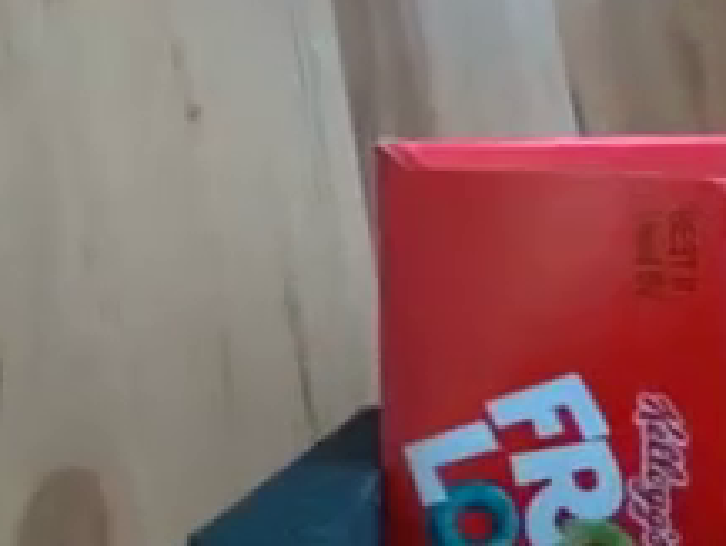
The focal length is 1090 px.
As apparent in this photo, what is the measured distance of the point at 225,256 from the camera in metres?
0.215

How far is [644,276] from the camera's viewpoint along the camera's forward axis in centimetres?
8.6

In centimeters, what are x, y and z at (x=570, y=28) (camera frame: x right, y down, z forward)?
(4.3, -5.0, 21.6)

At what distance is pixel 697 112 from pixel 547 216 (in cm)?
13.8

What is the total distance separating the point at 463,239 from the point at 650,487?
0.025 m

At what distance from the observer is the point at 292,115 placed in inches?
8.59

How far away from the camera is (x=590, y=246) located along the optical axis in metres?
0.086

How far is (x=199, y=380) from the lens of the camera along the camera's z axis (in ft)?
0.698

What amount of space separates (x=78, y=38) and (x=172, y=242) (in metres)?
0.045

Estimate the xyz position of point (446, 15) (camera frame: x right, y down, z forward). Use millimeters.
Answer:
(18, -52, 218)

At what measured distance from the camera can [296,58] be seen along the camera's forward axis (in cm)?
22.0

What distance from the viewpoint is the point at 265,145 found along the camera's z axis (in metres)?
0.218

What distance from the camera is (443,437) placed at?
8.7cm

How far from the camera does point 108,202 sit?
21.8 cm

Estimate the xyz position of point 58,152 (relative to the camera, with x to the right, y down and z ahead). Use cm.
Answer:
(-5.8, -2.3, 22.0)
